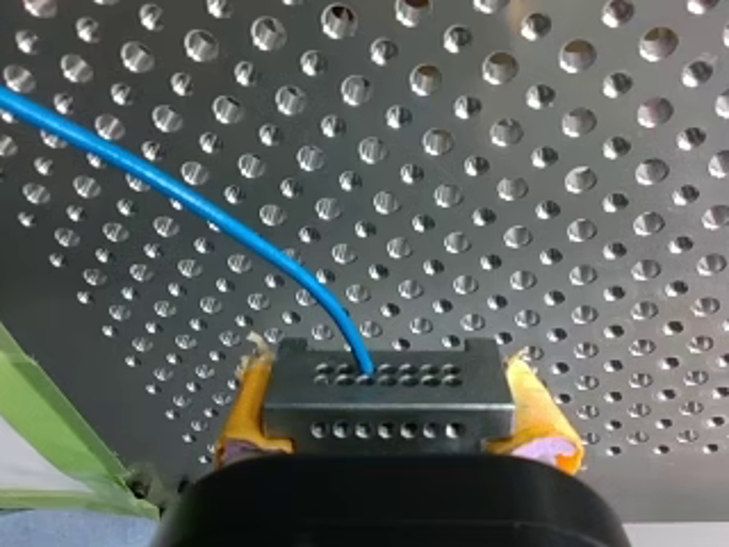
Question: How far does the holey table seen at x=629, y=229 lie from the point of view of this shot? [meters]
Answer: Around 0.22 meters.

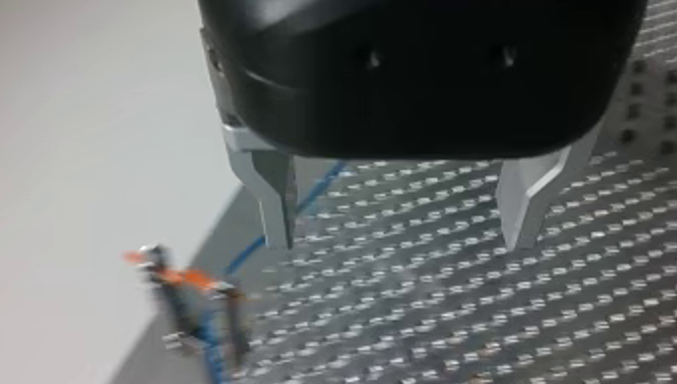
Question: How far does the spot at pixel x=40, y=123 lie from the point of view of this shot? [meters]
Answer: Around 0.47 meters.

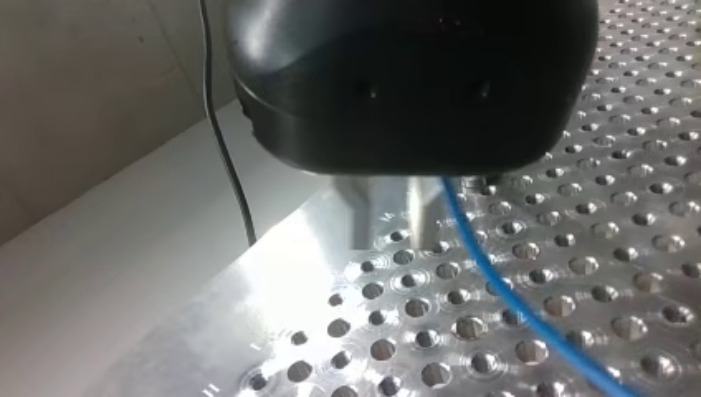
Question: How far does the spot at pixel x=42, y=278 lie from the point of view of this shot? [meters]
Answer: Around 1.64 meters.

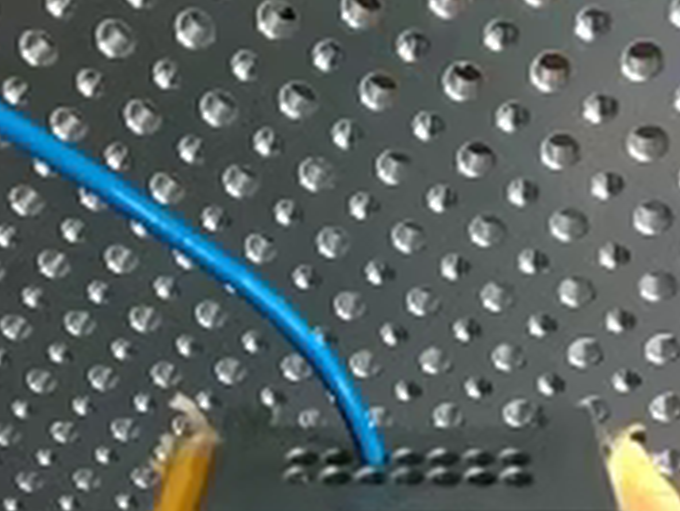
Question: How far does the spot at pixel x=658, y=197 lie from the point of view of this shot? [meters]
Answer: Around 0.27 meters.

